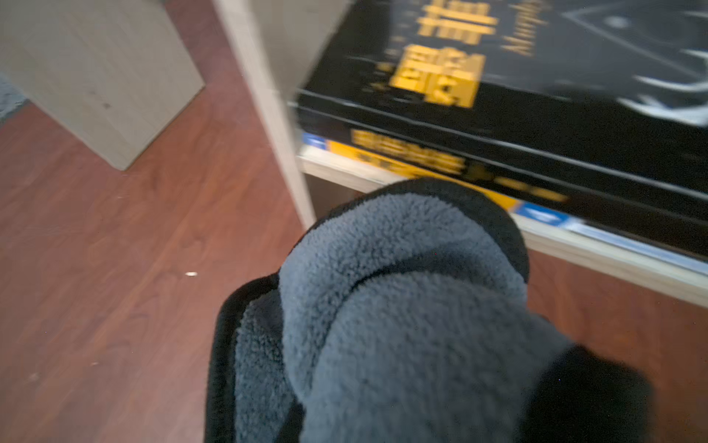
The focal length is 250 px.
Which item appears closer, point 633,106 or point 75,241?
point 633,106

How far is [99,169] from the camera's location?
281 millimetres

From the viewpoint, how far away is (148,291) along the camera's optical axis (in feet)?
0.709

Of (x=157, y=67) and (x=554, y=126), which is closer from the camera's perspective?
(x=554, y=126)

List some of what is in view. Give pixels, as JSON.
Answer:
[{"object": "cloth", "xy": [401, 307]}]

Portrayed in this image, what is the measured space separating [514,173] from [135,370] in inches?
10.62

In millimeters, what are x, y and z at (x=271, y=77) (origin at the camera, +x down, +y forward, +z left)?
(-43, 82, 24)

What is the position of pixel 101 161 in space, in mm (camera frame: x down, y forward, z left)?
(-61, 286, 280)

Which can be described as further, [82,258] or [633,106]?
[82,258]

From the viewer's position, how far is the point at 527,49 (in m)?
0.094

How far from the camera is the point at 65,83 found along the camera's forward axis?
21.6 cm

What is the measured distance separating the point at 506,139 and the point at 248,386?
4.08 inches

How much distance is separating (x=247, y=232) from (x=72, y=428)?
0.567 feet

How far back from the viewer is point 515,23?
0.328ft

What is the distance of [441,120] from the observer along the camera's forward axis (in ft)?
0.278

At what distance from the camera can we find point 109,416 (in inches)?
6.98

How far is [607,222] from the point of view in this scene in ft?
0.259

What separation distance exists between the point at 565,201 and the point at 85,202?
39.1 cm
